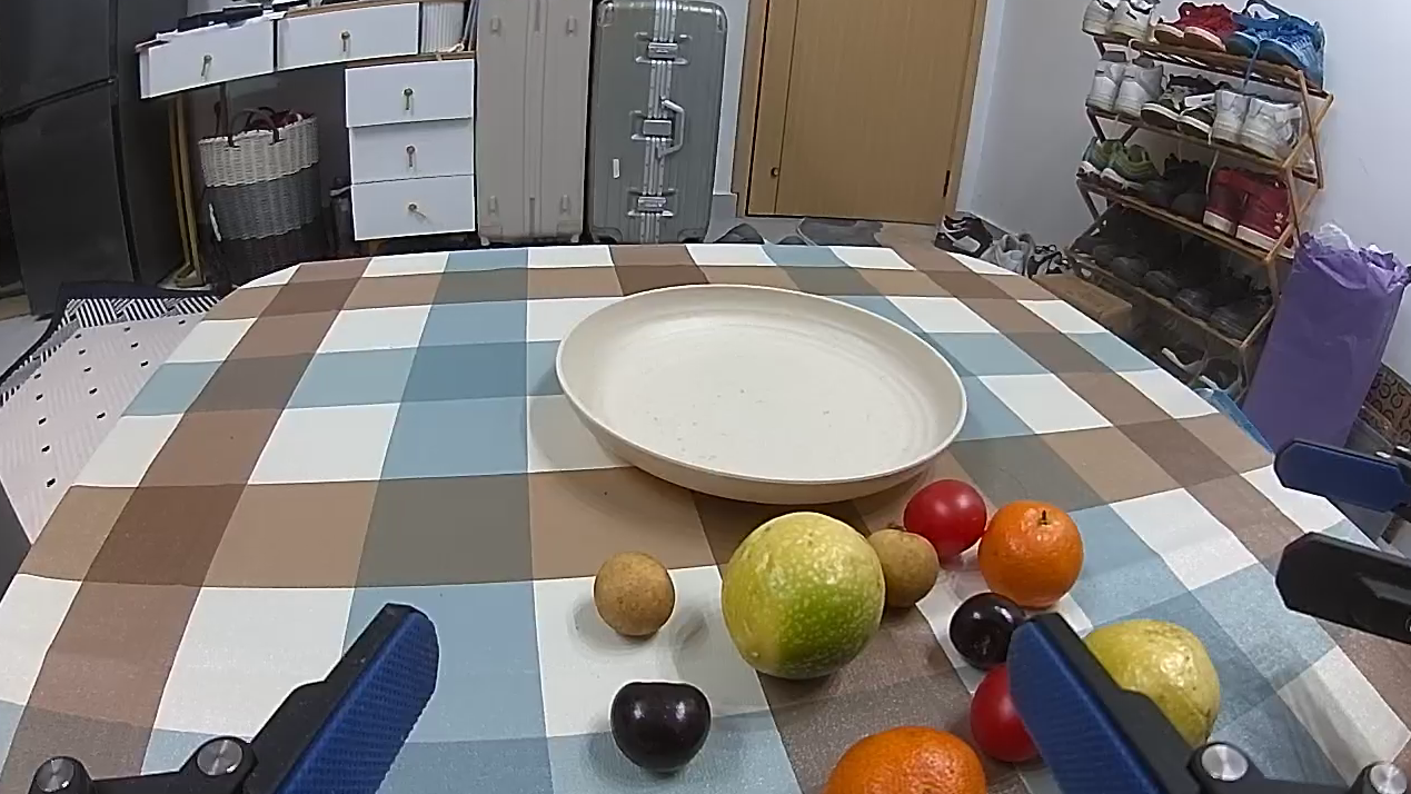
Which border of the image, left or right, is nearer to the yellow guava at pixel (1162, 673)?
right

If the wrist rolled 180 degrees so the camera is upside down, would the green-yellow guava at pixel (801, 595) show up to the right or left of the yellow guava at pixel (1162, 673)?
right

